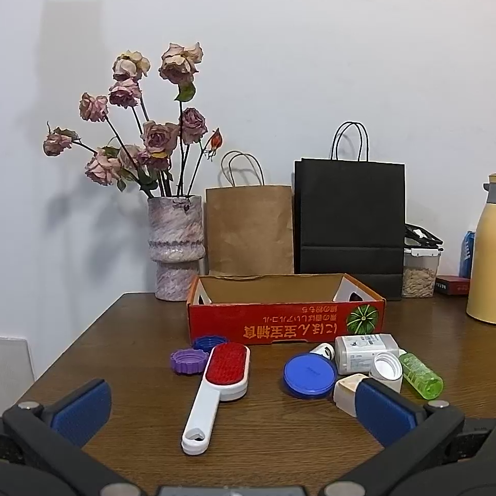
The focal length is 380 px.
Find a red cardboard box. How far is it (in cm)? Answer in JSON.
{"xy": [303, 307], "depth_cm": 59.9}
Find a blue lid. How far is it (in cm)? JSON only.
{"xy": [308, 374], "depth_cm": 45.3}
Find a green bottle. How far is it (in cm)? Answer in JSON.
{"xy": [420, 376], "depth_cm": 43.2}
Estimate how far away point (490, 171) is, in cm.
89.7
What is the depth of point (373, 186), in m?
0.811
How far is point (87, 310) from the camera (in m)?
1.006
